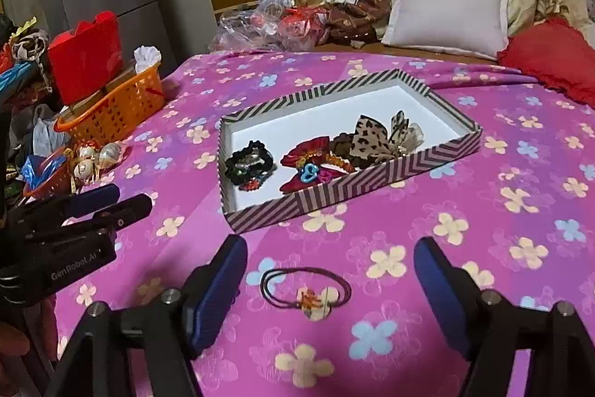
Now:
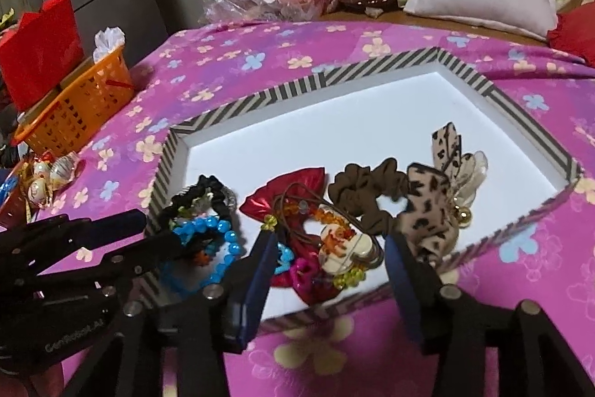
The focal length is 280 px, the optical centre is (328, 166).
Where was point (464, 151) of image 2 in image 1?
[409, 126]
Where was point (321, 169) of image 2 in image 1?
[327, 137]
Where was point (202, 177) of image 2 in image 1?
[251, 142]
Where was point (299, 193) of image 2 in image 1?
[315, 148]
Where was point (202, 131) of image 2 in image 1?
[242, 121]
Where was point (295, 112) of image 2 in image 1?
[303, 111]
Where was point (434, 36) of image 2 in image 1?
[399, 62]
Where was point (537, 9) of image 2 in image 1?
[489, 35]
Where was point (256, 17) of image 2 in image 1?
[260, 46]
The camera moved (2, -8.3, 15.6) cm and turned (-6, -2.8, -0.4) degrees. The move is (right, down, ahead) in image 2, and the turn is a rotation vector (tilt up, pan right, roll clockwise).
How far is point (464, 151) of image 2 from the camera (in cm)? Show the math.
In image 1: (409, 126)
Lens distortion: too large to triangulate
Depth by eye ≈ 22.6 cm
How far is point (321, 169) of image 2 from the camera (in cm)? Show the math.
In image 1: (327, 137)
Lens distortion: small
With the camera's turn undone = (327, 137) rotated by (6, 2.8, 0.4) degrees = (341, 107)
Disparity in y = 107 − 169 = -62 px
Pixels from centre = 107 − 166 = -59 px
Depth = (focal length × move down − pixels from centre × move ahead) / disparity = (280 × (-8.3) − (-59) × 15.6) / (-62) = (-2324 − (-920.4)) / (-62) = -1403.6 / (-62) = 22.6 cm
